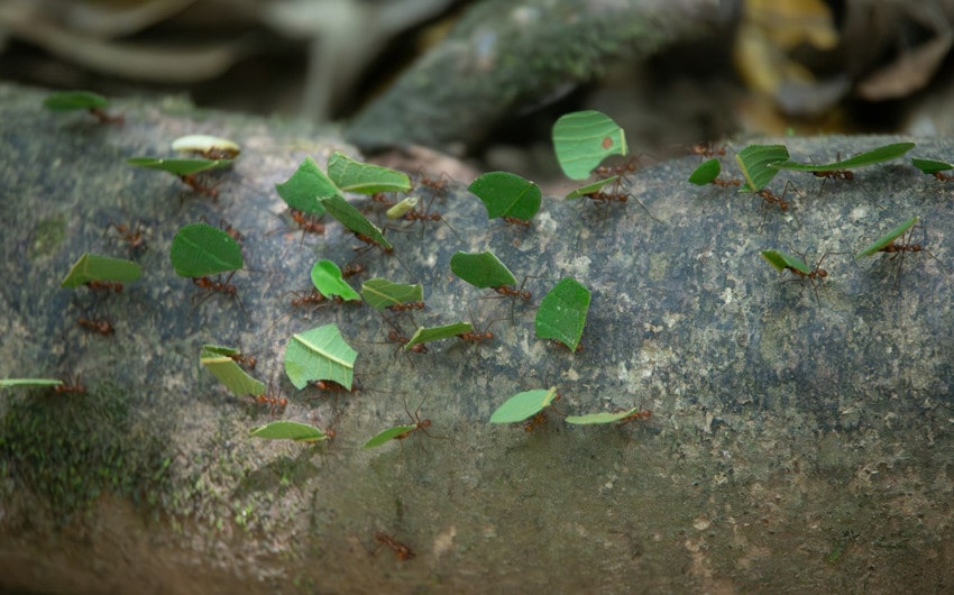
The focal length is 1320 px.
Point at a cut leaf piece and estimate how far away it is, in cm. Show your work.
Position in the image: (851, 161)
Endpoints: (771, 167), (914, 147)
Apparent span = √((914 - 771)² + (167 - 147)²) = 144 px
Physical span ≈ 2.8 cm
Depth = focal length · physical span / apparent span = 1320 · 2.8 / 144 = 25.7 cm
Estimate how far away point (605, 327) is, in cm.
26.0
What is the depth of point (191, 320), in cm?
28.0
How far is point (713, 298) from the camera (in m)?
0.256
